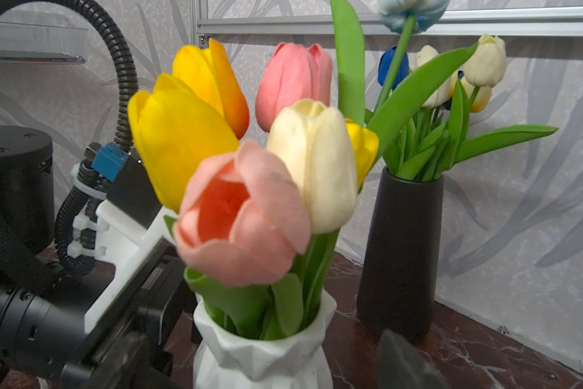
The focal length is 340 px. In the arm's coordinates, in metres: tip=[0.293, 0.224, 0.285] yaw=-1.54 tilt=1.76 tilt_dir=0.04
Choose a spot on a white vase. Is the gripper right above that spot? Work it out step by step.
White vase: pixel (259, 377)
Where the gripper would land: below the picture
Offset right in the picture: about 0.003 m
Offset up in the picture: about 0.048 m
Picture right, in the arm's axes = (cos(yaw), sin(yaw)) = (cos(-1.54), sin(-1.54)) = (0.031, -1.000)
Picture up, in the arm's axes = (-sin(yaw), cos(yaw)) = (1.000, 0.031)
Move = offset right * picture right + offset up * picture up = 0.003 * (0.031, -1.000) + 0.048 * (1.000, 0.031) = (0.048, -0.002) m
New position = tip + move = (0.293, 0.224) + (0.048, -0.002) = (0.341, 0.222) m
Length of the move = sqrt(0.048^2 + (-0.002)^2) = 0.048 m
Lined up (within 0.02 m)? 0.048 >= 0.02, so no
